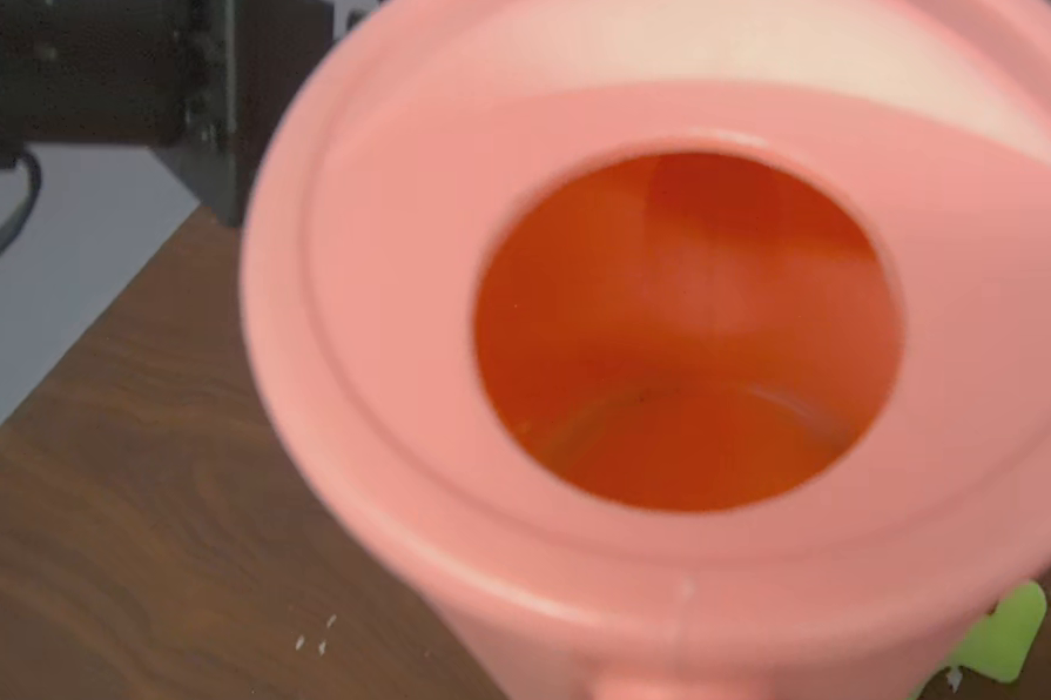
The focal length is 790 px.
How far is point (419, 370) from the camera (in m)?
0.069
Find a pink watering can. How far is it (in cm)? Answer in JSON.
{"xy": [633, 170], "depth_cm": 9.0}
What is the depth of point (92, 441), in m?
0.451
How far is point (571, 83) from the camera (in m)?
0.088
